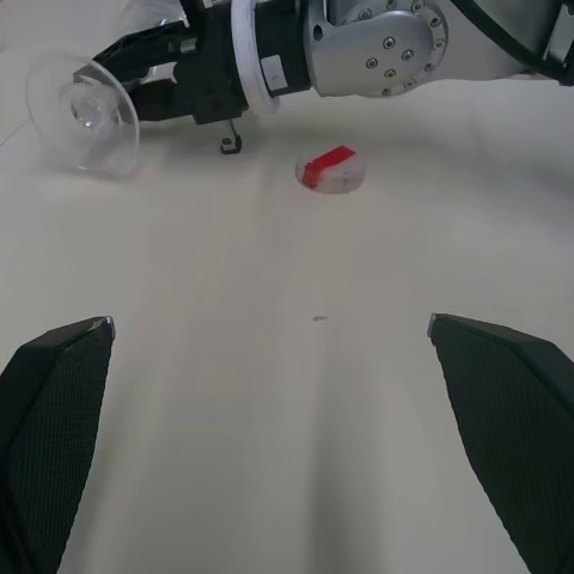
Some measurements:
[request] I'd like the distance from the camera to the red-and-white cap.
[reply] 26.6 centimetres
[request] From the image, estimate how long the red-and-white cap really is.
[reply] 3.9 centimetres
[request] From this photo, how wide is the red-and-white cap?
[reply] 2.4 centimetres
